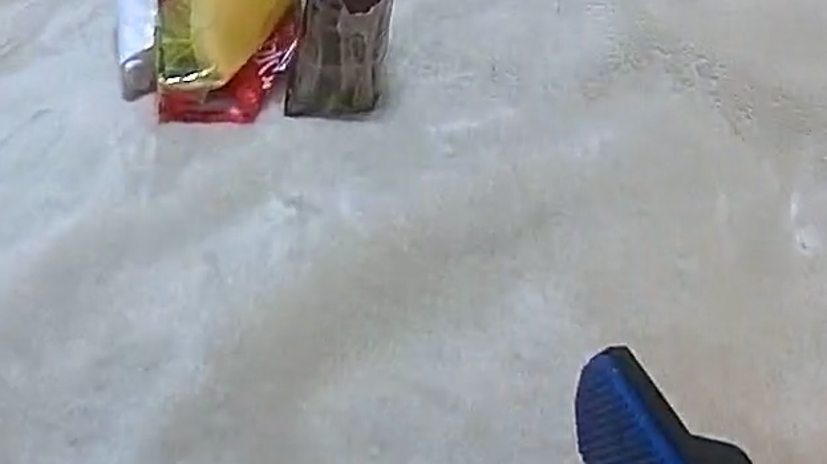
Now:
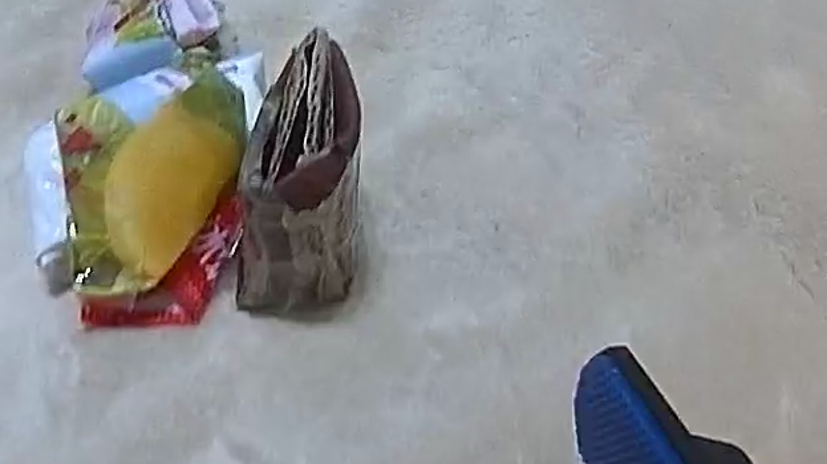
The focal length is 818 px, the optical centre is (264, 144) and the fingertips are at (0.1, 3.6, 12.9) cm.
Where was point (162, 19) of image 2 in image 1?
out of view
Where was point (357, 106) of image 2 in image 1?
out of view
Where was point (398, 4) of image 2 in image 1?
out of view
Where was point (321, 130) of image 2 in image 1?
out of view
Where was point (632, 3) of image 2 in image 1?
out of view
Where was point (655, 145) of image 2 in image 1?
[618, 20]
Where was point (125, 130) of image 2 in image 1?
out of view
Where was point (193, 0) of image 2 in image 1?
out of view
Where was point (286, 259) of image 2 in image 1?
[334, 62]
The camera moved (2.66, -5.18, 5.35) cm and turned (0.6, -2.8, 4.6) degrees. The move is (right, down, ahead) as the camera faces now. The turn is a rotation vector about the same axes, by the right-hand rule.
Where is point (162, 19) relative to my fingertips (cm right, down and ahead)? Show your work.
Same point in image 1: out of view, so can't triangulate
Depth ~ 27.3 cm
Right of the camera = (x - centre x) * depth / focal length = (162 - 264) * 27.3 / 818 = -3.4 cm
Down from the camera = (y - centre y) * depth / focal length = (19 - 144) * 27.3 / 818 = -4.2 cm
From the fingertips = (right, down, depth) - fingertips = (-3.4, -4.2, 27.3) - (0.1, 3.6, 12.9) = (-3.5, -7.8, 14.4) cm
Is that point where the fingertips would close? no
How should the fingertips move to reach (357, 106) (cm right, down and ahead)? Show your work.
Same point in image 1: out of view, so can't triangulate
Depth ~ 18.8 cm
Right of the camera = (x - centre x) * depth / focal length = (357 - 264) * 18.8 / 818 = 2.1 cm
Down from the camera = (y - centre y) * depth / focal length = (106 - 144) * 18.8 / 818 = -0.9 cm
From the fingertips = (right, down, depth) - fingertips = (2.1, -0.9, 18.8) - (0.1, 3.6, 12.9) = (2.0, -4.5, 5.9) cm
Is that point where the fingertips would close? no
